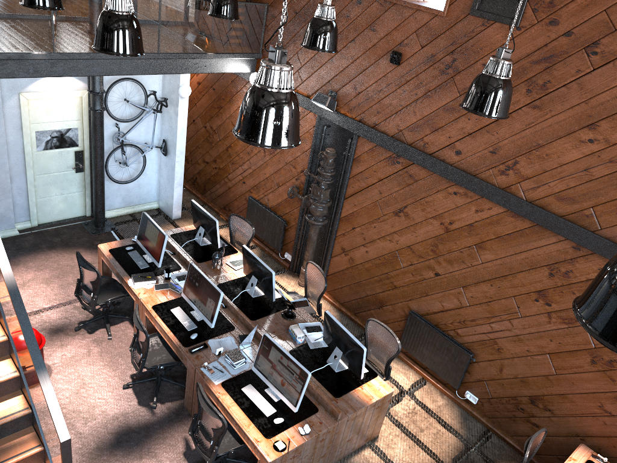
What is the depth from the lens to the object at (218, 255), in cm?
745.2
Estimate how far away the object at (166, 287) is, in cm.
682.9
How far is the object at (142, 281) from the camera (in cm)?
687.5
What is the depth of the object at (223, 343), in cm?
613.2
